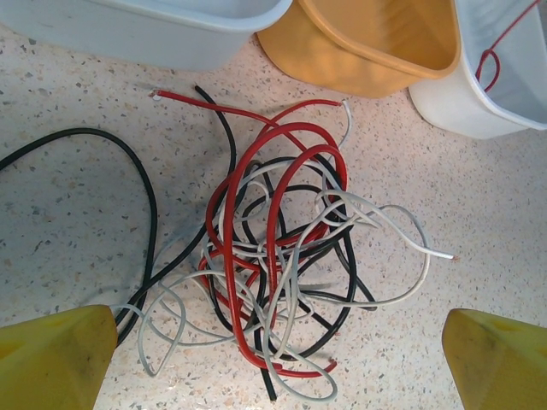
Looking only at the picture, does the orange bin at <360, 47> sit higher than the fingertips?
Yes.

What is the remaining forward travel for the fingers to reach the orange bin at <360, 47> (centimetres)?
It's 14.9 centimetres.

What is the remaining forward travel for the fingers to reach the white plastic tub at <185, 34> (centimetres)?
It's 10.5 centimetres.

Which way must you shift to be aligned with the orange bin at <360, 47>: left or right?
From what I can see, right.

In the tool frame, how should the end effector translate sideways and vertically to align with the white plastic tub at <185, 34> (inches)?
The gripper should go 1.8 inches to the left and 2.9 inches up.

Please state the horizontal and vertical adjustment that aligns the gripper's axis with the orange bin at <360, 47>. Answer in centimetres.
The alignment correction needed for the orange bin at <360, 47> in the gripper's frame is 4.7 centimetres to the right and 6.7 centimetres up.

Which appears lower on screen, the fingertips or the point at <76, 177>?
In the frame, the fingertips appear lower than the point at <76, 177>.

